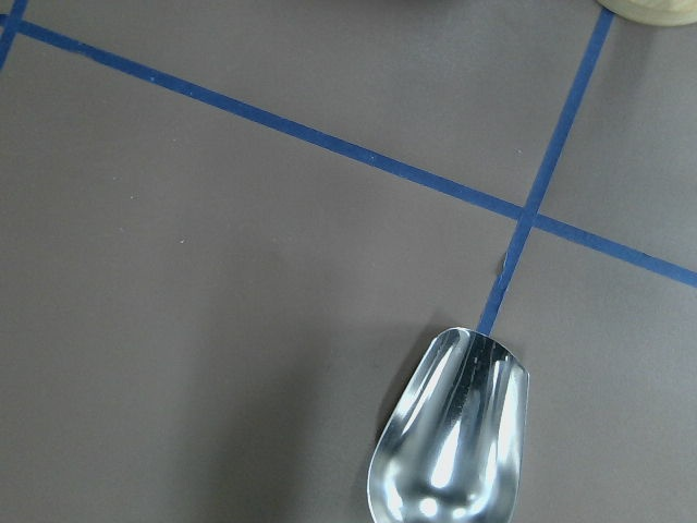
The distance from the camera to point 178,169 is 36 cm.
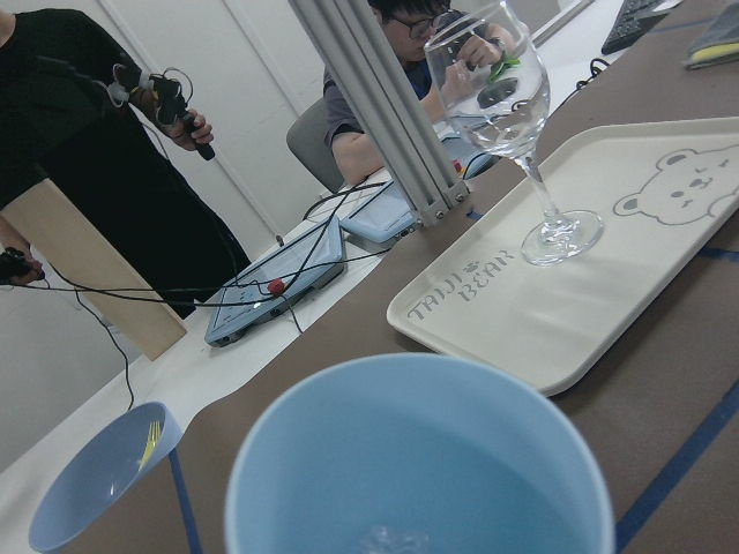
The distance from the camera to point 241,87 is 232 cm.
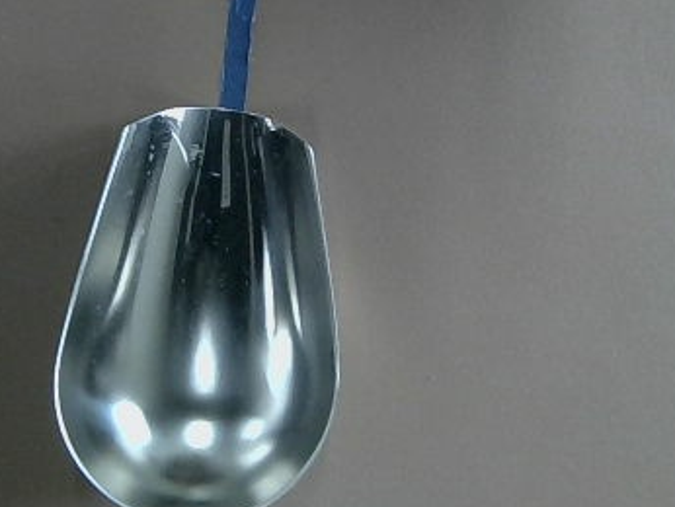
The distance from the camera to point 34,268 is 34 cm.
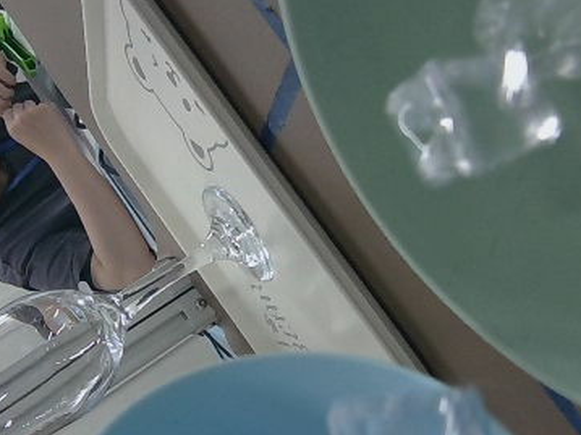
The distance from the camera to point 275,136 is 35 cm.
